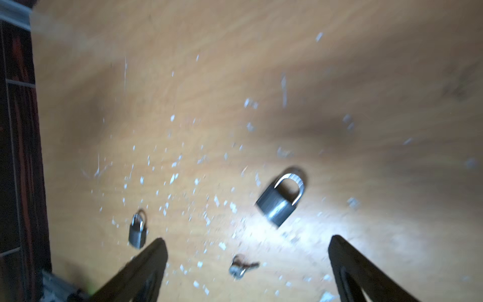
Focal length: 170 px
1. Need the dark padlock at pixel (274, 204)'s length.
around 2.0 inches
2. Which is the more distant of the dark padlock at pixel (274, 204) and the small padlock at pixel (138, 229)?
the small padlock
